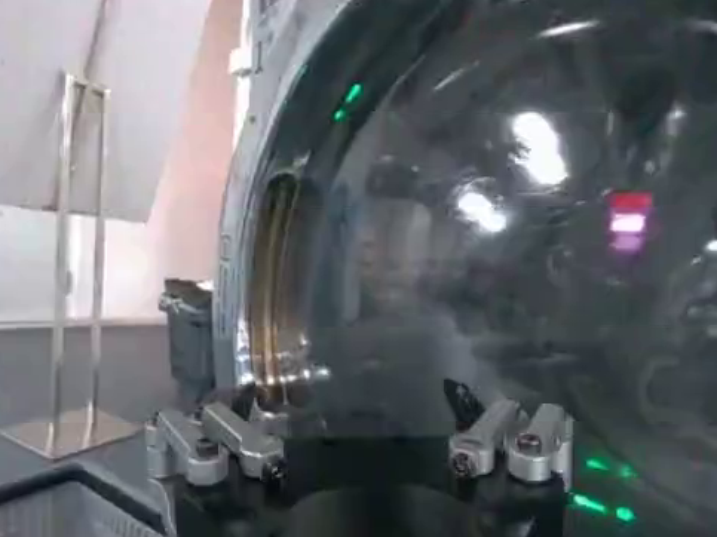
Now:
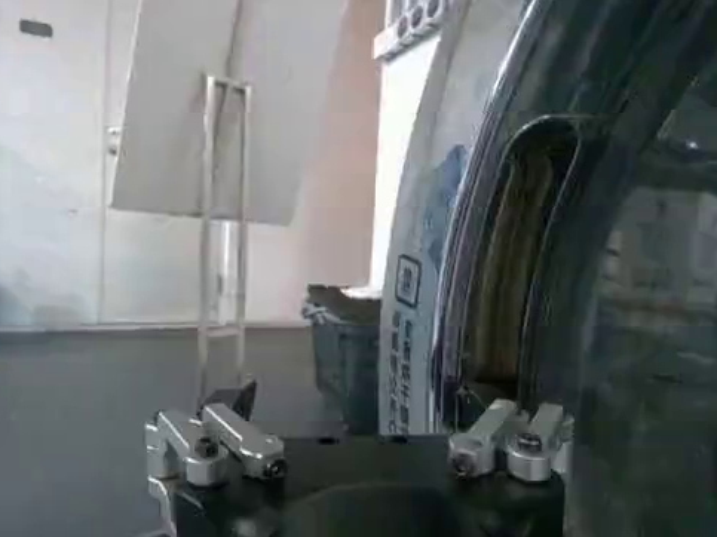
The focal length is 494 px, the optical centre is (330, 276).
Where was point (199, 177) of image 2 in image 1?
[55, 172]
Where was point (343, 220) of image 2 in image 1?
[202, 219]
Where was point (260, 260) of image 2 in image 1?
[115, 257]
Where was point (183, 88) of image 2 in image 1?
[39, 85]
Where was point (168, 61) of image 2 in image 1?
[24, 58]
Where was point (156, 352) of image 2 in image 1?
out of view
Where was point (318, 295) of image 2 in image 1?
[174, 288]
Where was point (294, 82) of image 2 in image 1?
[153, 89]
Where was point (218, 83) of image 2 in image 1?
[77, 84]
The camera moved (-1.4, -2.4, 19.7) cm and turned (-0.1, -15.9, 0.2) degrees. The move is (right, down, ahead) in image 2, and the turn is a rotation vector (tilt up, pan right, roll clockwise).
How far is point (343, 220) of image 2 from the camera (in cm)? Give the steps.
Same point in image 1: (202, 219)
Lens distortion: small
With the camera's turn undone = (202, 219) rotated by (0.1, 15.9, -0.2) degrees = (342, 220)
Parallax in x = 342 − 343 = -1 px, too small to triangulate
Depth ≈ 351.1 cm
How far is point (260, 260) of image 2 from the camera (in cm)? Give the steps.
Same point in image 1: (115, 257)
Lens distortion: small
With the camera's turn undone = (115, 257) rotated by (0.1, 15.9, -0.2) degrees = (264, 258)
Parallax in x = 264 − 260 = 4 px, too small to triangulate
Depth ≈ 333.6 cm
